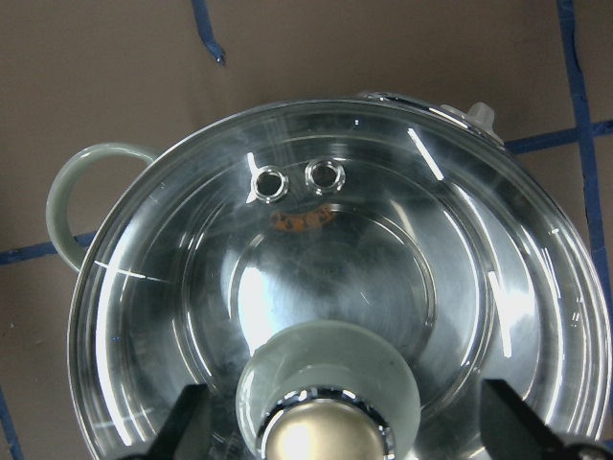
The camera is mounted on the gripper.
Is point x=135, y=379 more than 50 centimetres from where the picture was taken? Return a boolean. False
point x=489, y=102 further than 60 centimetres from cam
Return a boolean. False
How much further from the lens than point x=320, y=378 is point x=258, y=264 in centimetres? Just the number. 11.6
